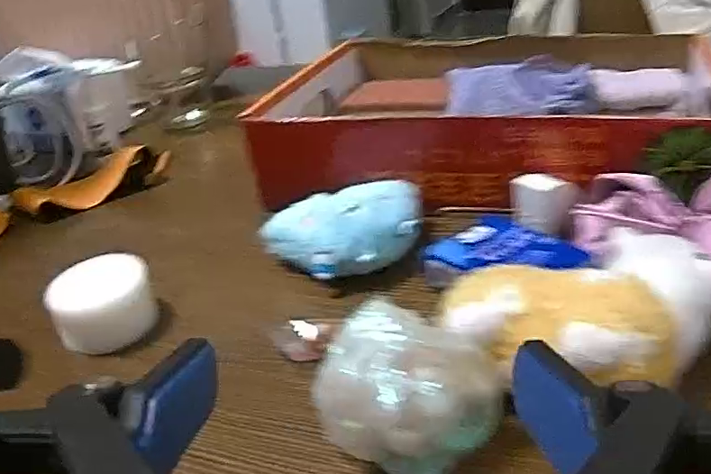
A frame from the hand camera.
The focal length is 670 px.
If someone behind the camera can't find the shiny pale plush seen at (x=409, y=392), should I say check to the right or left of the yellow plush seen at (x=591, y=319)? -> left
Sweeping your gaze down the frame from its upper edge, which would you notice first, the shiny pale plush seen at (x=409, y=392) or the yellow plush seen at (x=591, y=319)? -> the yellow plush
Nudge the shiny pale plush seen at (x=409, y=392) a little rightward in the picture: are the yellow plush seen at (x=591, y=319) and the shiny pale plush seen at (x=409, y=392) then closer together or further apart? -> closer together
